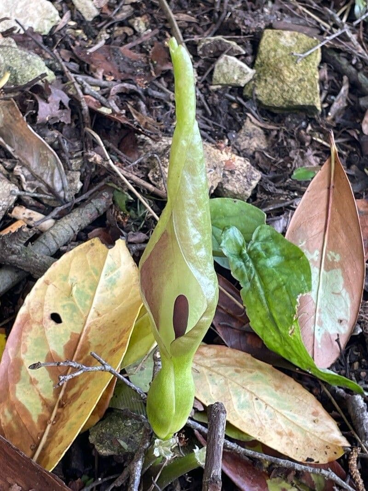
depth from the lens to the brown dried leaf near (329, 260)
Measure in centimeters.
The depth is 34.3 centimeters.
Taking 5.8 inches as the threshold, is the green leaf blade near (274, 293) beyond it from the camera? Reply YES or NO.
YES
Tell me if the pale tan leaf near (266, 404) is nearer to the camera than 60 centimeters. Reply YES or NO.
YES
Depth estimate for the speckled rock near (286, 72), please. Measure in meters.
0.425 meters from the camera.
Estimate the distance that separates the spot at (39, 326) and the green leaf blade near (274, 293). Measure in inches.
~4.2 inches
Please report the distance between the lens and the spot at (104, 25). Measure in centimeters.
Depth: 42.7 centimeters.
